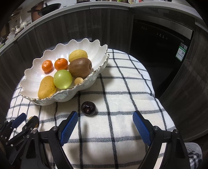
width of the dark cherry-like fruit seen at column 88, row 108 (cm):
2.8
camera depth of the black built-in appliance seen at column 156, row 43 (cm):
36.7
